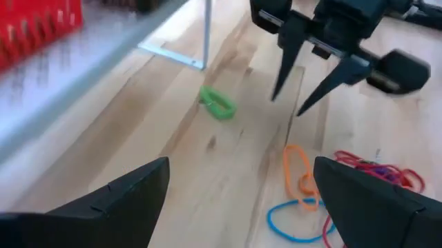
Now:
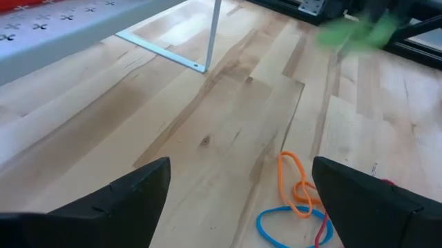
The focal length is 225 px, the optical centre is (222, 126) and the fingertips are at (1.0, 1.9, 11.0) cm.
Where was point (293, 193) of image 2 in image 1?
[299, 187]
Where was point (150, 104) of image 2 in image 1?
[155, 109]
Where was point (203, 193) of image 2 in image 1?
[215, 195]
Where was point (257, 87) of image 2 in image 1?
[257, 78]
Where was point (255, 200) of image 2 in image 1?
[265, 197]
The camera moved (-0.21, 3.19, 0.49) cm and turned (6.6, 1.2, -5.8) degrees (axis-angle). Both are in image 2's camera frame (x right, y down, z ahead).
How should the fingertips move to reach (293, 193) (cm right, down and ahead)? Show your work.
In image 1: (299, 187)
Lens distortion: small
With the camera's turn undone = (299, 187) rotated by (-6.6, -1.2, 5.8) degrees = (289, 223)
Disparity in y = 223 - 193 = 30 px
Pixels from centre = 223 - 126 = 97 px
Depth = (focal length * move down - pixels from centre * move ahead) / disparity = (225 * 3.19 - 97 * 0.49) / 30 = (717.75 - 47.53) / 30 = 670.22 / 30 = 22.3 cm
Right of the camera: about 7.0 cm
Down from the camera: about 6.8 cm
Offset = (right, down, depth) - fingertips = (7.0, 6.8, 22.3) - (1.0, 1.9, 11.0) = (6.0, 4.9, 11.3) cm
Between the fingers? no
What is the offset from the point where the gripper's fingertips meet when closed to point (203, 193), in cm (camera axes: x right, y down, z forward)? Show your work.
In image 1: (215, 195)
Lens distortion: small
With the camera's turn undone = (215, 195) rotated by (-6.6, -1.2, 5.8) degrees = (201, 223)
Disparity in y = 223 - 193 = 30 px
Pixels from centre = 223 - 126 = 97 px
Depth = (focal length * move down - pixels from centre * move ahead) / disparity = (225 * 3.19 - 97 * 0.49) / 30 = (717.75 - 47.53) / 30 = 670.22 / 30 = 22.3 cm
Right of the camera = (x - centre x) * depth / focal length = (203 - 222) * 22.3 / 225 = -1.9 cm
Down from the camera = (y - centre y) * depth / focal length = (193 - 126) * 22.3 / 225 = 6.6 cm
Offset = (right, down, depth) - fingertips = (-1.9, 6.6, 22.3) - (1.0, 1.9, 11.0) = (-2.9, 4.7, 11.3) cm
Between the fingers? no
